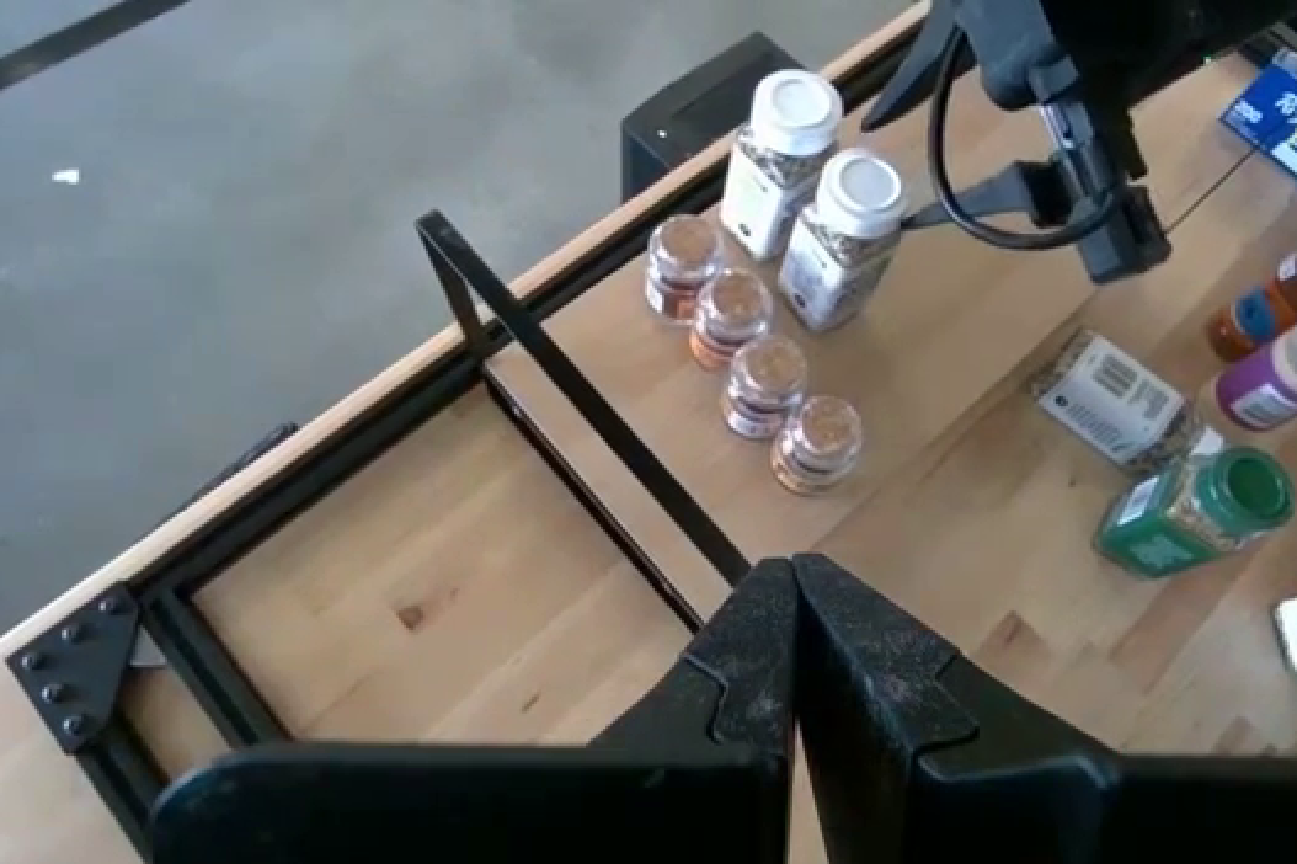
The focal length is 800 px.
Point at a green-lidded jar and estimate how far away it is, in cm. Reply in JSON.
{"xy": [1214, 500], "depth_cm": 39.5}
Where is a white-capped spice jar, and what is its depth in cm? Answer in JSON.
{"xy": [783, 148], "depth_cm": 39.8}
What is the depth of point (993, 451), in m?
0.510
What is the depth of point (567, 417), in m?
0.444
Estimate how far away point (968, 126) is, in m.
0.543
